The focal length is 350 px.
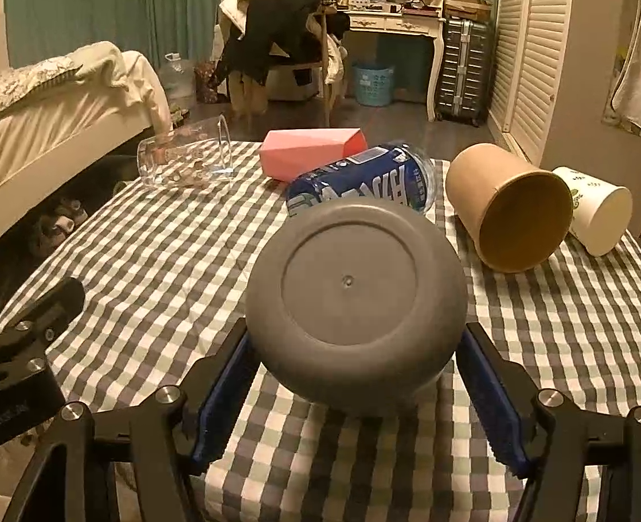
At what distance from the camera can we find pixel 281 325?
9.5cm

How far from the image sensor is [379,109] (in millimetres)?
2293

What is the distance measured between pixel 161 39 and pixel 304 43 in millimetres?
2262

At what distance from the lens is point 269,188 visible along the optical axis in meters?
0.35

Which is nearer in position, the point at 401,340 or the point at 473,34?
the point at 401,340

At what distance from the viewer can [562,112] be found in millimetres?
917

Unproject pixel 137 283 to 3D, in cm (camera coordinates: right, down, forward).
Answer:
(-14.0, 2.0, 24.5)

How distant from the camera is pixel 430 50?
2047 millimetres

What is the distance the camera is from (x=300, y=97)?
226.8 centimetres

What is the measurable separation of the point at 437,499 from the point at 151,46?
3934mm

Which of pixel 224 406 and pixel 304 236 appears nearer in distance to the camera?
pixel 224 406

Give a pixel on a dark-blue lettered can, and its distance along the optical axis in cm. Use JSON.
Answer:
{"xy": [366, 184], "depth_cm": 23.3}

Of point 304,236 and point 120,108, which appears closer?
point 304,236

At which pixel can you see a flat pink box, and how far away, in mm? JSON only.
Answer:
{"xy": [312, 152], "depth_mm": 310}

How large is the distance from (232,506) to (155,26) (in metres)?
3.87

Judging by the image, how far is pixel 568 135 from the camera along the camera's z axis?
0.96m

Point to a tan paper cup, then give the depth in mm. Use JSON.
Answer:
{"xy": [509, 207], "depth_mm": 283}

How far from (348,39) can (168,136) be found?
2.47 metres

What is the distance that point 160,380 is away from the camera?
18.1 centimetres

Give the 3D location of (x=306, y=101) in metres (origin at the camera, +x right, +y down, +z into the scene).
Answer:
(-0.119, -1.121, 2.337)

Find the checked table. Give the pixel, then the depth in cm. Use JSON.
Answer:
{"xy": [143, 250], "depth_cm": 27.4}
